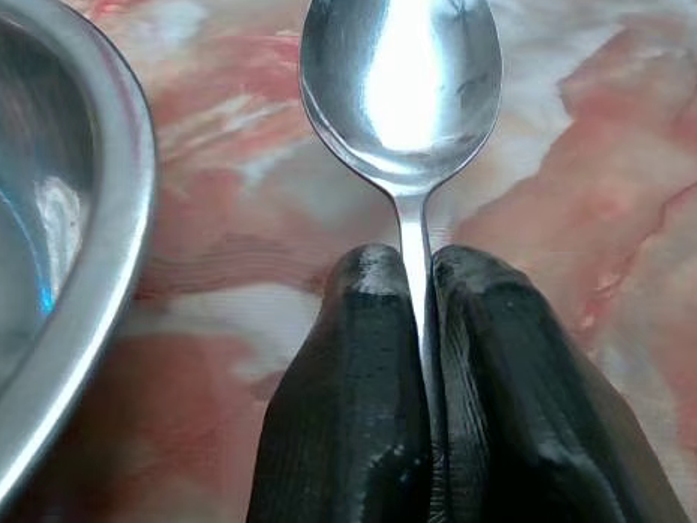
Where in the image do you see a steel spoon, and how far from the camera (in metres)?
(400, 53), 0.123 metres

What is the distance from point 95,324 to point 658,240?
12.8 cm

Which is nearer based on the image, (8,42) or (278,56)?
(8,42)

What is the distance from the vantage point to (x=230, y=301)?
12.5cm

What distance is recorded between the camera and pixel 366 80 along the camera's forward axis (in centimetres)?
12.4

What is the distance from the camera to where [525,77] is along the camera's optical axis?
202 millimetres

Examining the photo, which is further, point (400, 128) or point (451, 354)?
point (400, 128)

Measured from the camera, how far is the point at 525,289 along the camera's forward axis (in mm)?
77

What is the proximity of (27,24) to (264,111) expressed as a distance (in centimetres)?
7.8

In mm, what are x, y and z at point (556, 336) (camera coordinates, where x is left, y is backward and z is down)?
(-24, -69, 9)

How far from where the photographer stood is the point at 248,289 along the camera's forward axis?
0.418 ft

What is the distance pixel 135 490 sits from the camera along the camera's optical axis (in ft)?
0.312

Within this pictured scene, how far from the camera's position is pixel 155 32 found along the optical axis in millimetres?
218

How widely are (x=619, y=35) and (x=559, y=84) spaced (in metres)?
0.054

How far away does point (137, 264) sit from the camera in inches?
2.86

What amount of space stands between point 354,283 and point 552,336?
2.6 cm

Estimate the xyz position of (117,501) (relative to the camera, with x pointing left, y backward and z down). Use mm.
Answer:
(38, -94, 39)

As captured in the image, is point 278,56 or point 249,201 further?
point 278,56
